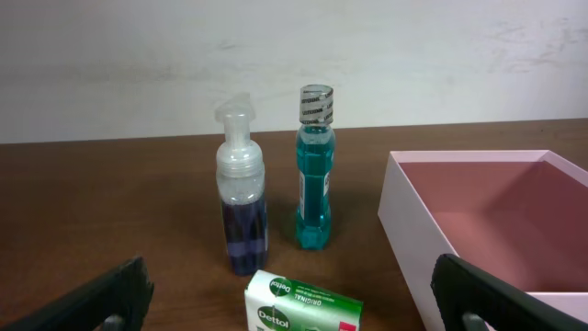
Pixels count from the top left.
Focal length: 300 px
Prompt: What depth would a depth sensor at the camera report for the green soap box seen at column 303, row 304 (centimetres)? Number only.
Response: 21.3

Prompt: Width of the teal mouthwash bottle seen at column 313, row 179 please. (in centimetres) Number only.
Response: 3.3

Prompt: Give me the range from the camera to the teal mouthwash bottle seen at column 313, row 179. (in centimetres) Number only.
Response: 28.8

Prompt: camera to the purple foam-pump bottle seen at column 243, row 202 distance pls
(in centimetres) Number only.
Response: 26.4

